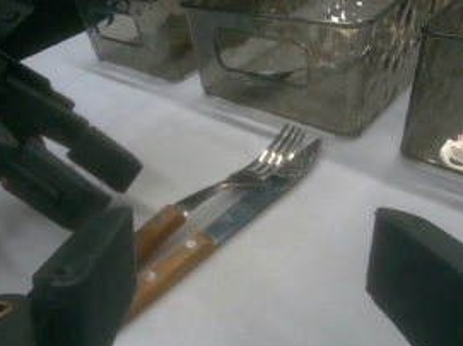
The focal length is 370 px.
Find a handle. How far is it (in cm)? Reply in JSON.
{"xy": [169, 268], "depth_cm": 18.7}
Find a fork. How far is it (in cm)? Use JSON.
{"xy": [166, 220], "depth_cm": 19.8}
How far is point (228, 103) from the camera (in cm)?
31.6
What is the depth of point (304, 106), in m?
0.259
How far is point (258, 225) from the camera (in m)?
0.211
